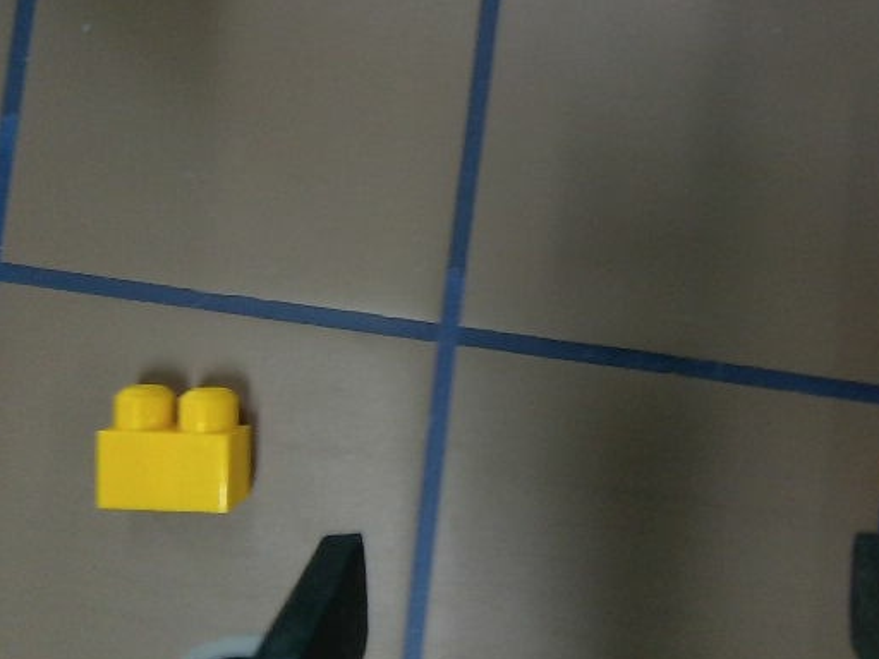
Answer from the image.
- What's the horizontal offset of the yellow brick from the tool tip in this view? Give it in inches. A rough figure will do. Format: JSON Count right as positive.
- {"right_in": -8}
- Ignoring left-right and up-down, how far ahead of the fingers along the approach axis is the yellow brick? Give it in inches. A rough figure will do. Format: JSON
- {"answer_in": 8}
